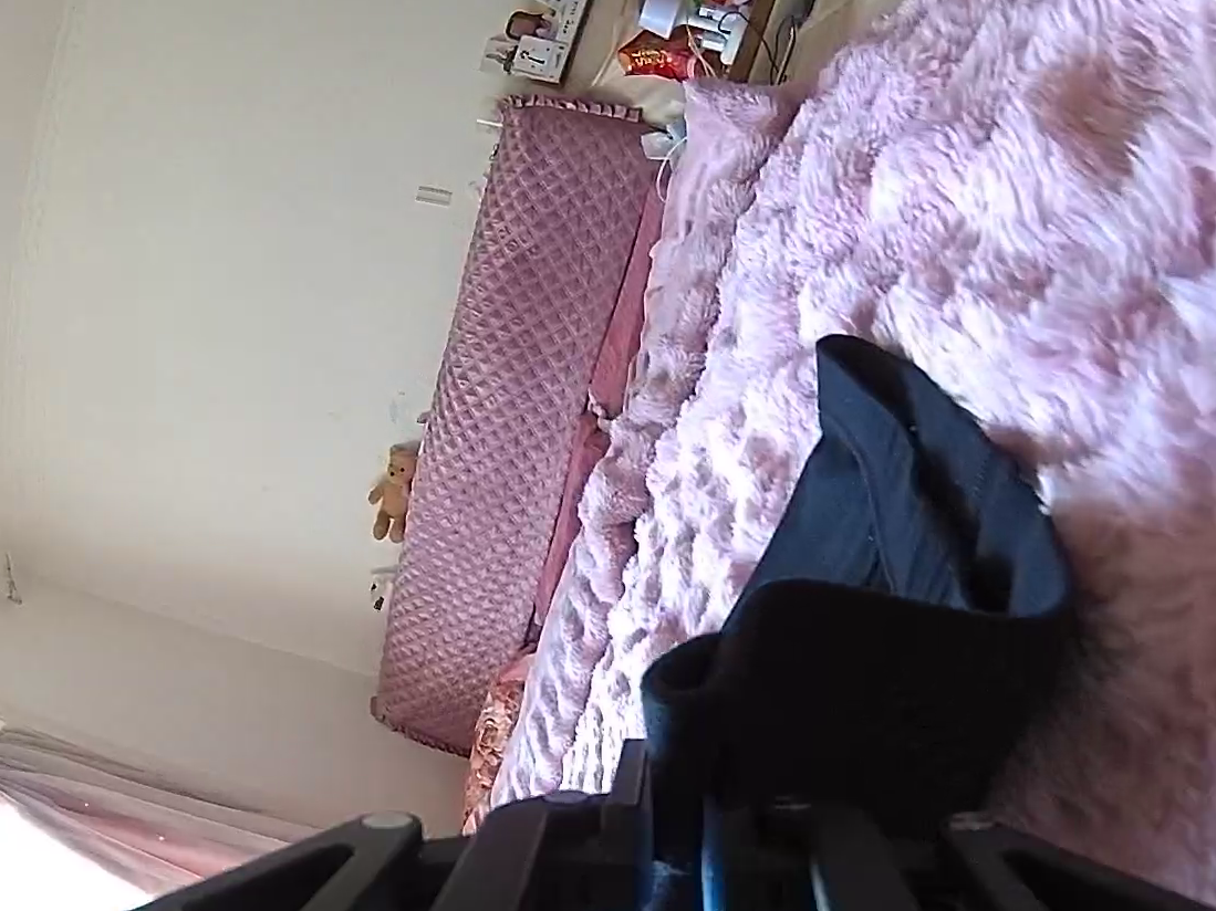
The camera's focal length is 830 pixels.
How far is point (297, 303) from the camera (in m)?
2.345
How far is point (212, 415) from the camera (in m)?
2.447
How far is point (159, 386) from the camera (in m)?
2.368
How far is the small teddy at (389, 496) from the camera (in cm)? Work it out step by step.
Real size ≈ 31.2 cm
Endpoints: (383, 538), (398, 444)
Size in the image = √((398 - 383)² + (538 - 444)²) = 95 px
Distance from the camera = focal length · real size / size in the image = 830 · 31.2 / 95 = 272.6 cm
